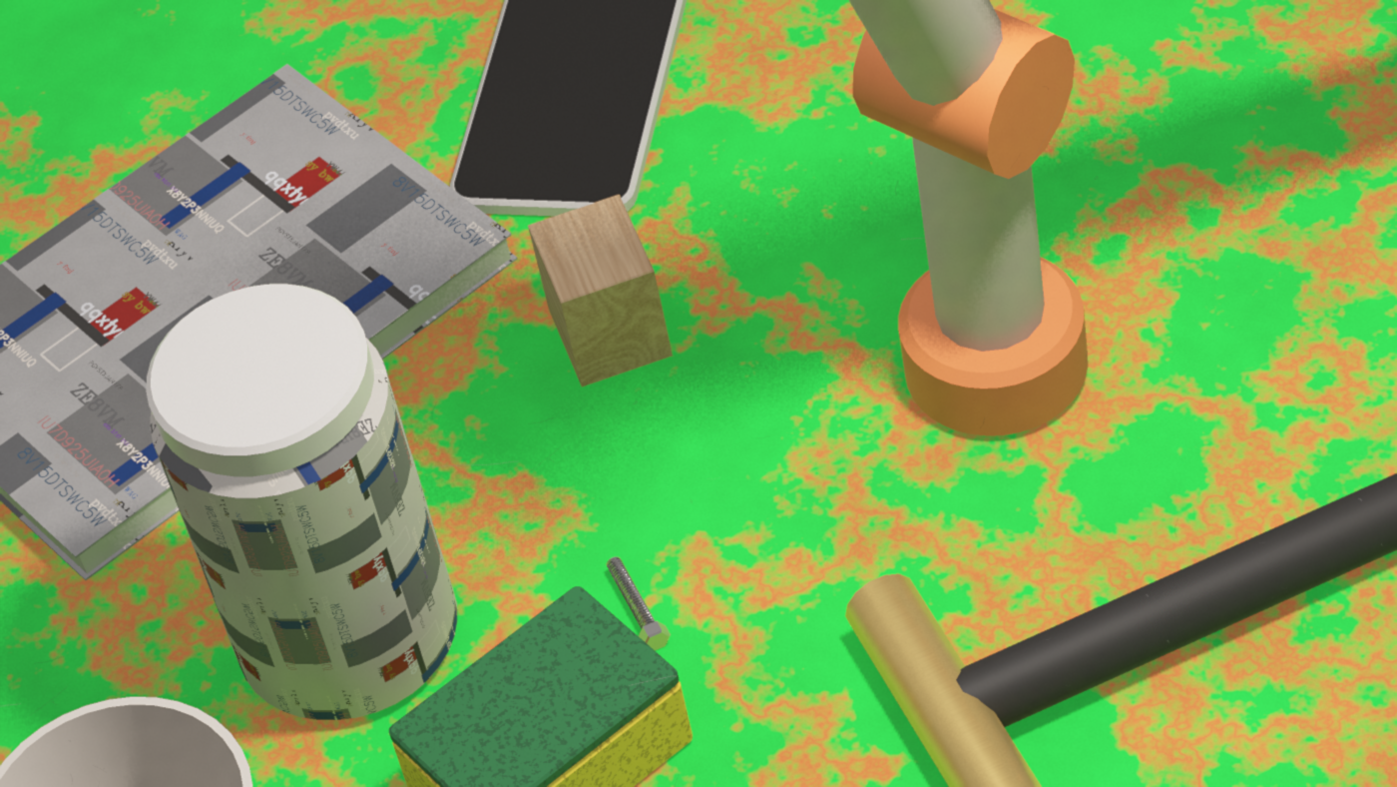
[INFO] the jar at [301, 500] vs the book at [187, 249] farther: the book
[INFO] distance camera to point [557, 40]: 1.5 meters
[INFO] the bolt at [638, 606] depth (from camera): 1.3 meters
